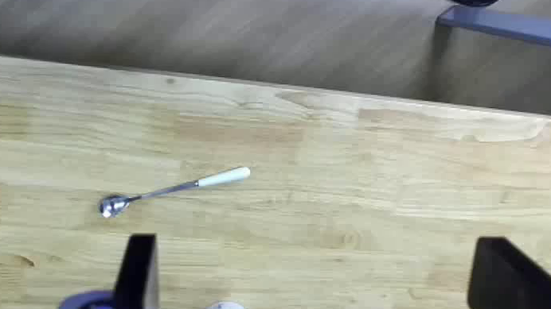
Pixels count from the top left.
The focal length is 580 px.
[INFO] the surface at 104,62 depth estimate (centimetres): 128.9
[INFO] the spoon at 173,189 distance to camera (centimetres): 66.3
[INFO] the table at 372,202 depth (centimetres): 72.7
[INFO] camera-to-white handle at 224,176 distance (centimetres): 66.7
[INFO] the surface at 59,54 observed depth (centimetres): 125.8
[INFO] real distance the table at 372,202 to the surface at 275,95 (centimetres): 18.4
[INFO] the surface at 443,207 / the spoon at 173,189 distance (centimetres): 33.7
